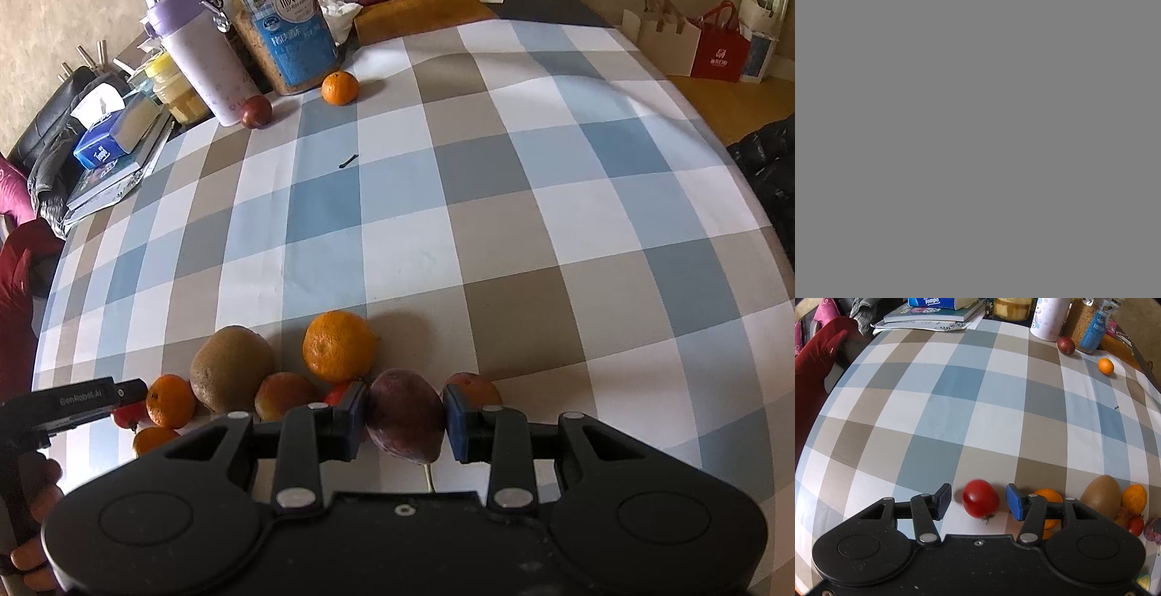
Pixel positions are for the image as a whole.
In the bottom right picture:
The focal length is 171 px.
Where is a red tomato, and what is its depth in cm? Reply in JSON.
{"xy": [980, 498], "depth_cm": 14.2}
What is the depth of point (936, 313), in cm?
30.5
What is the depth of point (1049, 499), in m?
0.147
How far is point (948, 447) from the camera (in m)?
0.196
